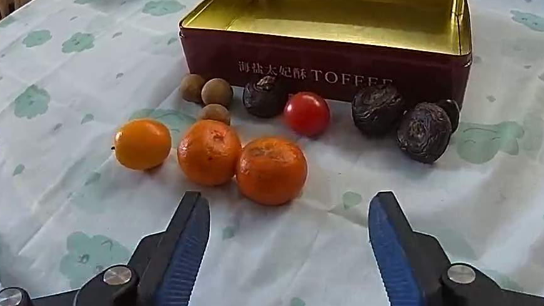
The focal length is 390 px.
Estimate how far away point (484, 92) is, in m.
0.288
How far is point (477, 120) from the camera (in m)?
0.264
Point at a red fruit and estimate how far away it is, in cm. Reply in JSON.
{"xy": [306, 113], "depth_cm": 25.7}
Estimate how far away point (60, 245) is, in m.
0.209
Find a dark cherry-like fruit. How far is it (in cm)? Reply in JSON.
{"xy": [424, 130], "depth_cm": 23.2}
